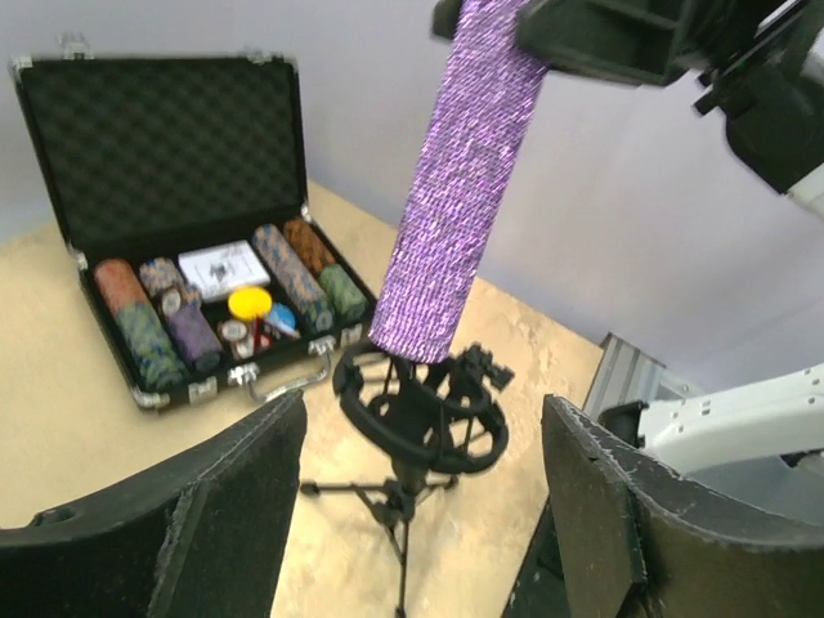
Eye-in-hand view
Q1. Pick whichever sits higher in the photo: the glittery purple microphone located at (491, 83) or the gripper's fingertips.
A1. The glittery purple microphone located at (491, 83)

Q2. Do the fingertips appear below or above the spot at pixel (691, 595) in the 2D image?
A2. Above

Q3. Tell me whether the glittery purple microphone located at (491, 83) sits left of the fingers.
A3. No

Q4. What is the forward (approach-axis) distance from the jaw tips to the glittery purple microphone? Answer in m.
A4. 0.124 m

